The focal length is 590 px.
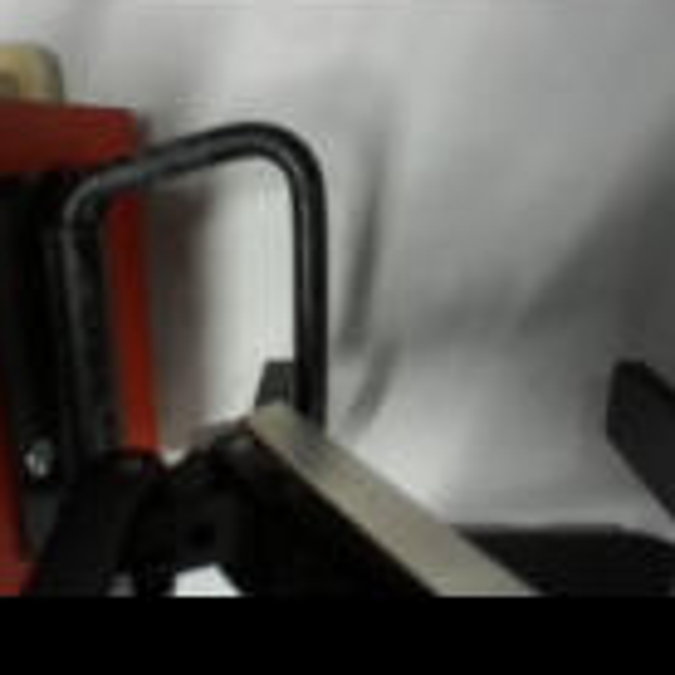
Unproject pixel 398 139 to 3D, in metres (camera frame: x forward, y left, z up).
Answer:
(0.160, -0.017, 0.055)

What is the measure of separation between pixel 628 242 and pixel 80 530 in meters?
0.143

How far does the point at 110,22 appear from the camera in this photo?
0.167 m

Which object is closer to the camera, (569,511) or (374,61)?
(374,61)

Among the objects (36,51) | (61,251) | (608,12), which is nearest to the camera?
(61,251)

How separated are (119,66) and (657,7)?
0.146 m

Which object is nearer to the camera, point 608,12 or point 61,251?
point 61,251

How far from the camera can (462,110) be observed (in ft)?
0.508

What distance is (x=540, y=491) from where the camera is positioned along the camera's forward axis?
0.588 ft

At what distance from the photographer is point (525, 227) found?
0.525 ft

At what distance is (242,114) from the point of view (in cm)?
16.7

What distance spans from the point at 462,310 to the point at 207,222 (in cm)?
8.0

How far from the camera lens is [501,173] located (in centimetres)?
15.7

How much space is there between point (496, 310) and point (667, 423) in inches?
2.21

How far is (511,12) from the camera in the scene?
0.480ft

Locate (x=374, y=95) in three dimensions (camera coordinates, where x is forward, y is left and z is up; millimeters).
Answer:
(158, -10, 67)

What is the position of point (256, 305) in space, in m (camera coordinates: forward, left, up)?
(0.181, 0.025, 0.010)

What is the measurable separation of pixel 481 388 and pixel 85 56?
154mm

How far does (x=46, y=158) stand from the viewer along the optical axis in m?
0.128

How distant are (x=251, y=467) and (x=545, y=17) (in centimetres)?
13.1

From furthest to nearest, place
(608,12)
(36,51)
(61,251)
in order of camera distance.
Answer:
(36,51) → (608,12) → (61,251)

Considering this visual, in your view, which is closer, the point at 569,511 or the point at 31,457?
the point at 31,457

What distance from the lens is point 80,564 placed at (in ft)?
0.268
